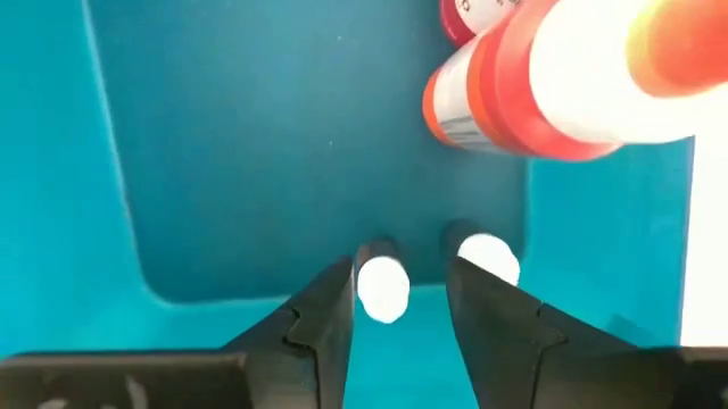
Question: How far are the orange bottle at (x=540, y=97) and the surface at (x=40, y=116) from each other? Give it in m. Number only.
Answer: 0.149

Question: Camera-to-orange bottle at (x=540, y=97) range? Give it in m. Number only.
Answer: 0.065

Question: How far do you reckon the surface at (x=189, y=57) is from the surface at (x=75, y=163)? Give it in m. Number only.
Answer: 0.057

Question: If I'm looking through this camera, how far away is the surface at (x=112, y=243)? Give it in m. Number only.
Answer: 0.145

